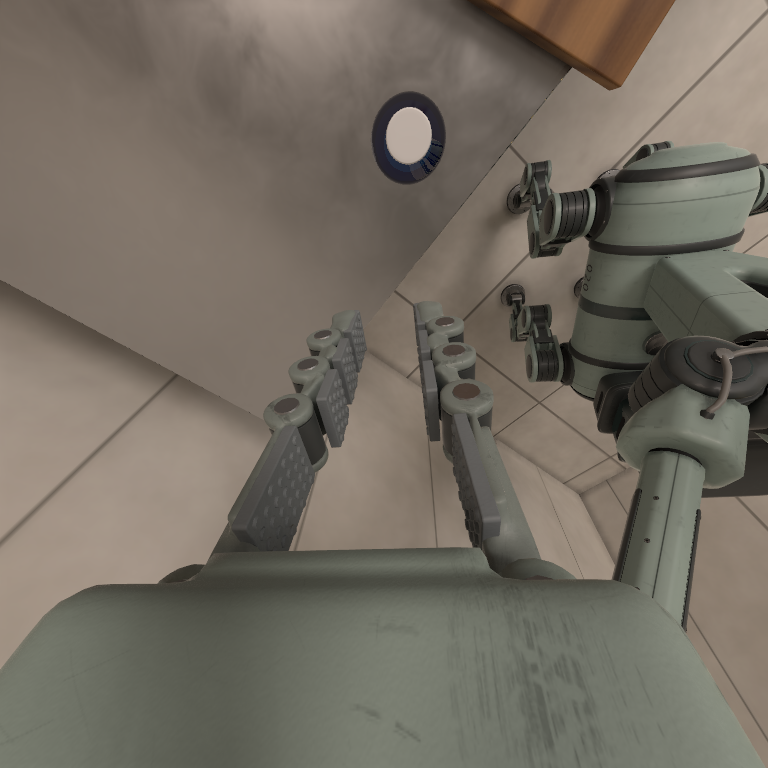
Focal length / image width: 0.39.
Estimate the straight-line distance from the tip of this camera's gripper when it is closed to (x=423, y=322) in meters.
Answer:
0.021

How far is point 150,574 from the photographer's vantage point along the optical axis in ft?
1.730

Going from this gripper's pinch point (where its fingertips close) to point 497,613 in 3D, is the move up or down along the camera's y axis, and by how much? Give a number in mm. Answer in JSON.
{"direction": "down", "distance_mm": 43}

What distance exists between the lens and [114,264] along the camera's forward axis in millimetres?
421

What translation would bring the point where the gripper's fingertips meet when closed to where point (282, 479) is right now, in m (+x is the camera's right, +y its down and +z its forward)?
(-0.027, 0.042, -0.066)

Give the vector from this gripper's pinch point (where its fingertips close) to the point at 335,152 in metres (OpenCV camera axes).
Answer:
(-0.052, -0.224, 0.192)

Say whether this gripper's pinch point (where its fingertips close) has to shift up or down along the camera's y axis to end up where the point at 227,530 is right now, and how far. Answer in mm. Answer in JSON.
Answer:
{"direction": "down", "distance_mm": 51}

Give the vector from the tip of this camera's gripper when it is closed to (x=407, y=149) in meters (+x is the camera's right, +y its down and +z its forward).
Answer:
(0.015, -0.148, 0.082)

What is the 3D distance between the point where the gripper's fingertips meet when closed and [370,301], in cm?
29.7

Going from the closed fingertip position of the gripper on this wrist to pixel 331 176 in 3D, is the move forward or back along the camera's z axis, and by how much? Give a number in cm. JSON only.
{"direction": "forward", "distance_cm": 20.5}

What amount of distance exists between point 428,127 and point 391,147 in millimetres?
27

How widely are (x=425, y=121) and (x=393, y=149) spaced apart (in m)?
0.026

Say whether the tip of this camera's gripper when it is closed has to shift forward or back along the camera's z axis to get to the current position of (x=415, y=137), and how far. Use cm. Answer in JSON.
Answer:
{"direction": "forward", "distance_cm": 7.8}

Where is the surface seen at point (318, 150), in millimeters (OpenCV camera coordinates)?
(-68, -243, 341)

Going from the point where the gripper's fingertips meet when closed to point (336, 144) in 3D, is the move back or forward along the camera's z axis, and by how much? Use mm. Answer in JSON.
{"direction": "forward", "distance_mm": 188}

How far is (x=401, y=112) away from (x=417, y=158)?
0.028 m

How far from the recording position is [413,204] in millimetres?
364

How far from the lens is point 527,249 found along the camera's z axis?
121.9 centimetres

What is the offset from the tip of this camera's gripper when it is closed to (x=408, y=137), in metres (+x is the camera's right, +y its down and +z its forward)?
(0.015, -0.153, 0.078)

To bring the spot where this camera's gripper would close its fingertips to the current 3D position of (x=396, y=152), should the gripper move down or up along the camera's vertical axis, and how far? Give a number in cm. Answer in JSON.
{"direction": "up", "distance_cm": 14.7}
